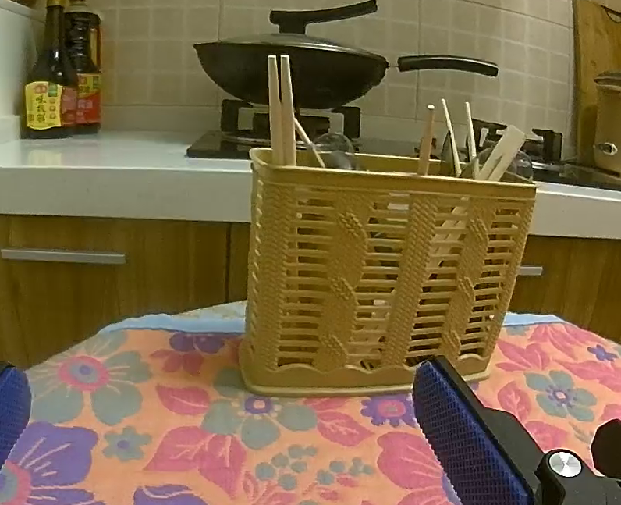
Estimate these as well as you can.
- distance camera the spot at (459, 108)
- 1080 mm
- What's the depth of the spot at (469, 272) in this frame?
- 301 mm
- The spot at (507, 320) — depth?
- 437 mm
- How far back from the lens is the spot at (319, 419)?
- 282 mm
